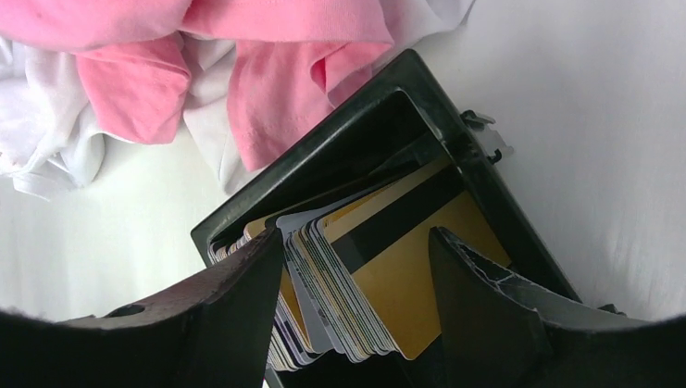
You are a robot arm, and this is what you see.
Compared with pixel x=255, y=280, is pixel x=218, y=344 closer to the camera? -> Yes
Compared with pixel x=11, y=214, is pixel x=216, y=225 closer to the camera? -> Yes
Compared with pixel x=418, y=18, is pixel x=209, y=324 closer to the camera? -> Yes
i need the depth for pixel x=500, y=26
I need it in centimeters. Leave out the unit. -> 18.1
distance from pixel x=418, y=18 to pixel x=216, y=225, in centimeters? Leave out the unit. -> 12.5
How distant is pixel x=255, y=280 from pixel x=11, y=214, in centimeters? Leave out the unit. -> 41.5
How far would I have to move to get from pixel x=218, y=344 to pixel x=209, y=324 in a straight line, in centimeters? Leave out the unit. -> 0.7
